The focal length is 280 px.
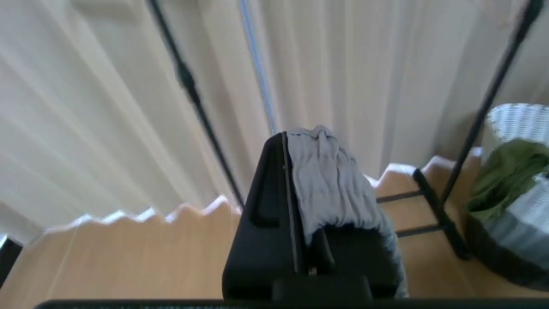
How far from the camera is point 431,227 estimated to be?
3.693 ft

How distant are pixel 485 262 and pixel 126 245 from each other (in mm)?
1500

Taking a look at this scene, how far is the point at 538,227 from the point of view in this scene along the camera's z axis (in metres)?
0.77

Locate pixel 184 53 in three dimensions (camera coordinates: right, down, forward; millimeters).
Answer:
(-255, -289, 798)

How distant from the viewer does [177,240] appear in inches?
50.88

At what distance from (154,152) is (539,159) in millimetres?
1188

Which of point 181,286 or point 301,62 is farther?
point 181,286

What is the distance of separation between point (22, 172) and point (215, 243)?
833 mm

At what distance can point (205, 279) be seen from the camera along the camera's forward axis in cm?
115.5

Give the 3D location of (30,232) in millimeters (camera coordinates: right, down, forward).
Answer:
(-1240, 399, 1409)

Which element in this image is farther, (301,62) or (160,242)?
(160,242)

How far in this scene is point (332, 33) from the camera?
807 mm

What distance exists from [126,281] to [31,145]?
2.191 ft

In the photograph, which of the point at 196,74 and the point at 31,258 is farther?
the point at 31,258

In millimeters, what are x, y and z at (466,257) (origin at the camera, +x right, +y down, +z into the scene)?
(719, 386, 1025)

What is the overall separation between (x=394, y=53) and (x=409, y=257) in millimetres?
754

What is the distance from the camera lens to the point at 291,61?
0.88 metres

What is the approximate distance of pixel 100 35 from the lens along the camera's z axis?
0.73 metres

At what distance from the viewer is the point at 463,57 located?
0.89 metres

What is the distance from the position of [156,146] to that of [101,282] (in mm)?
701

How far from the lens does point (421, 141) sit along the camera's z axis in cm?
117.7
